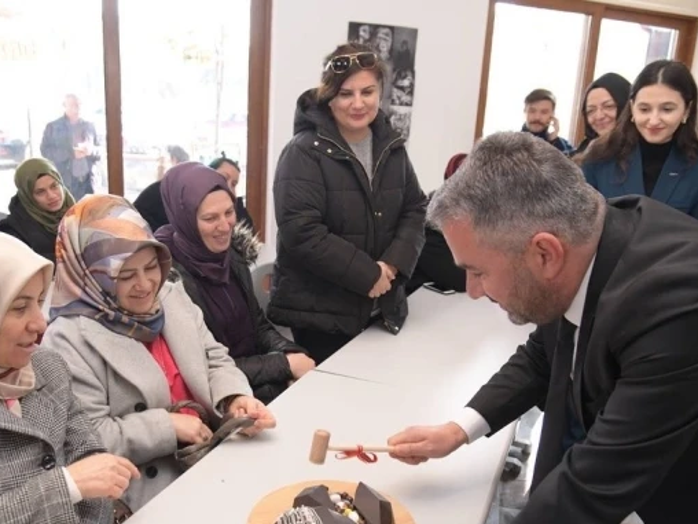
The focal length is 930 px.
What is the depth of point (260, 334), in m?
2.676
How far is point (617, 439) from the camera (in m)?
1.400
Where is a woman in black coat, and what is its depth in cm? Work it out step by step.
Pixel: (345, 209)
Endpoints: (337, 350), (353, 44)
Size in the image = √((353 - 337)² + (350 - 44)²) = 306 px
True size ≈ 88.1 cm
Depth = focal length × true size / size in the image = 930 × 88.1 / 306 = 267.8 cm
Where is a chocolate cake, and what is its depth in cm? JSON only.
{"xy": [334, 523], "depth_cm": 158.2}
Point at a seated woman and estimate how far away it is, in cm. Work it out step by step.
Pixel: (138, 344)
Endpoints: (80, 201), (179, 473)
Size in the image = √((179 - 80)² + (473 - 201)²) = 289 px
True size ≈ 64.3 cm
Depth = focal length × true size / size in the image = 930 × 64.3 / 289 = 206.9 cm
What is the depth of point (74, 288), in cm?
205.9
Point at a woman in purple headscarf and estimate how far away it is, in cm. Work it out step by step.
Pixel: (226, 275)
Endpoints: (173, 168), (278, 394)
Size in the image = √((278 - 173)² + (394 - 168)²) = 249 px
True size ≈ 67.1 cm
Depth = focal length × true size / size in the image = 930 × 67.1 / 249 = 250.6 cm
